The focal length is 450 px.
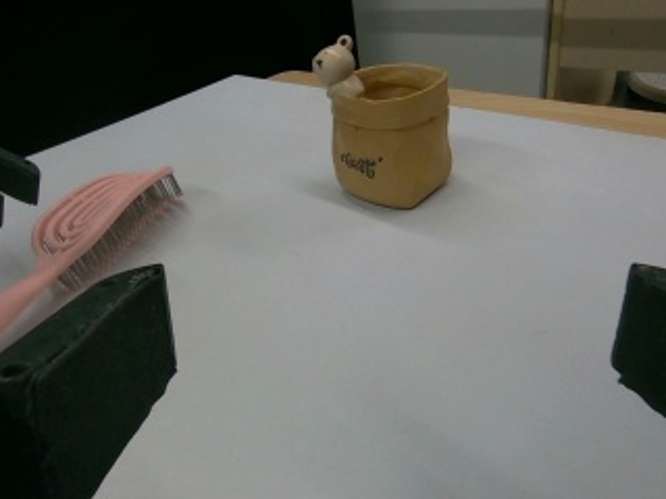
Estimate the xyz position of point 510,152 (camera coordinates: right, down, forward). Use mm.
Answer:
(138, -75, 344)

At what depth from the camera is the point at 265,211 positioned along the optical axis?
1.112 feet

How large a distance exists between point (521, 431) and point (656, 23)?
1.396 meters

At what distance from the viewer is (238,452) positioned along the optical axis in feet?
0.600

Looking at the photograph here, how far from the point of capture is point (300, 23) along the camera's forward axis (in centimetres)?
152.7

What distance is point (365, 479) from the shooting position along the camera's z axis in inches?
6.46

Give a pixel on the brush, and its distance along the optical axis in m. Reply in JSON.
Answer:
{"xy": [103, 219], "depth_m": 0.300}

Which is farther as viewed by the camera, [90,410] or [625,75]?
[625,75]

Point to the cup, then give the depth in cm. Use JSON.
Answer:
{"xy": [390, 134], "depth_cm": 27.3}

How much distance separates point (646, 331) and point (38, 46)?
134.4 centimetres

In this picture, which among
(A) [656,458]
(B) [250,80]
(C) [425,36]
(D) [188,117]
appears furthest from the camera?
(C) [425,36]

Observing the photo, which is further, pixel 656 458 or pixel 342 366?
pixel 342 366

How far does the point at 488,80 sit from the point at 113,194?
4.685 ft

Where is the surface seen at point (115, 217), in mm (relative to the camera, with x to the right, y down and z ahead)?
(-144, -21, 304)

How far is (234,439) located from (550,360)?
0.137 m

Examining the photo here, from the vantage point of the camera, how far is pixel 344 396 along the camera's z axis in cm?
19.5

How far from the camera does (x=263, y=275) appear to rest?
27.6cm

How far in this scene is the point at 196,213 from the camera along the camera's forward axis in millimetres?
357

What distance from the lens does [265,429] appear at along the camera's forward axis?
7.45 inches
